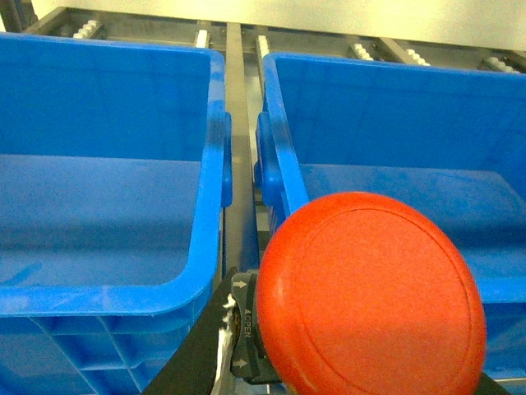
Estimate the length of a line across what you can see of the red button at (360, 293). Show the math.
Physical size: about 4.2 cm
Endpoints: (257, 293), (477, 293)
Size in pixels = 477 - 257 = 220 px
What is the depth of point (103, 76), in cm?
37.4
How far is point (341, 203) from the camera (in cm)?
6.8
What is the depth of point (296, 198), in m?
0.218
